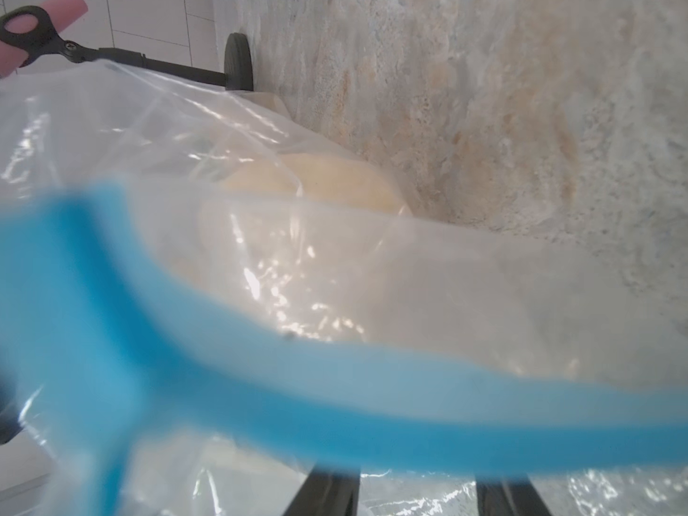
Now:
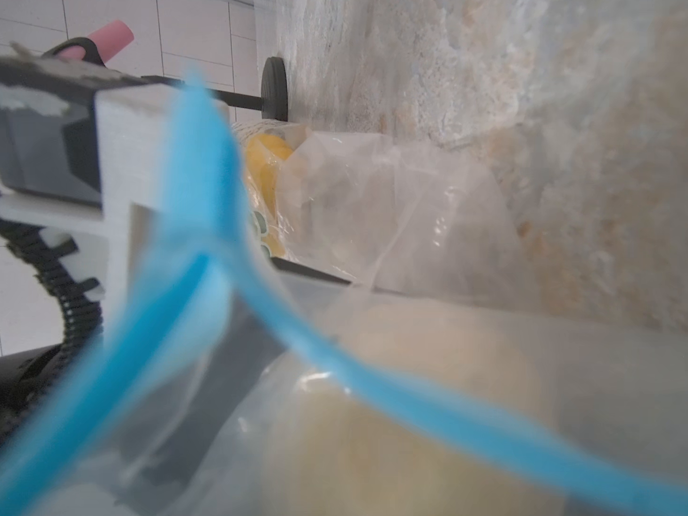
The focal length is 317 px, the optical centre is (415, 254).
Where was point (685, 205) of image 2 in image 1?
[547, 92]
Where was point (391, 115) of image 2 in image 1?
[353, 70]
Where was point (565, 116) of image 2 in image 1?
[479, 46]
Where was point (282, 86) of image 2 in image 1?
[246, 61]
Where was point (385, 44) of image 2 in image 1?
[346, 8]
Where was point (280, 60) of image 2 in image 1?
[243, 35]
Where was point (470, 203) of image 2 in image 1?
[419, 129]
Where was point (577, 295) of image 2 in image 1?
[492, 175]
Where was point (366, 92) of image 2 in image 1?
[330, 54]
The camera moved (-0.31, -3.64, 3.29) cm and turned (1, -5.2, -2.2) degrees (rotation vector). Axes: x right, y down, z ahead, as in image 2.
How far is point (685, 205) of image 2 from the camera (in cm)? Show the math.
Same point in image 1: (547, 92)
Lens distortion: small, but non-square pixels can throw off triangulation
Depth by eye ~ 6.7 cm
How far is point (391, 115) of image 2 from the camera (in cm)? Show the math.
Same point in image 1: (353, 70)
Lens distortion: small, but non-square pixels can throw off triangulation
Depth by eye ~ 17.5 cm
